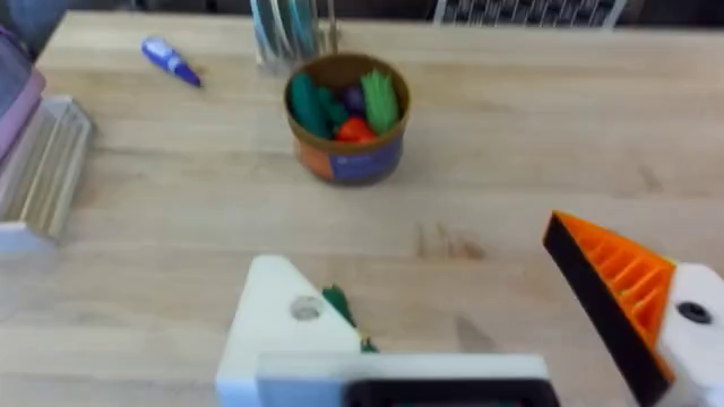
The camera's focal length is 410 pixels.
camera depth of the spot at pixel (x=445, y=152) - 53.5 cm.
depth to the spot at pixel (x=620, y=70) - 61.3 cm.
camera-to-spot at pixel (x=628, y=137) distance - 54.8 cm.
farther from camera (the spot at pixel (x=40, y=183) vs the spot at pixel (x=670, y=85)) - The spot at pixel (x=670, y=85).
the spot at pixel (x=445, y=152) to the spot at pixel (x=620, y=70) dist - 31.6 cm.
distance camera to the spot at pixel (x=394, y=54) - 63.0 cm.
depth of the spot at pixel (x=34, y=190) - 47.1 cm.
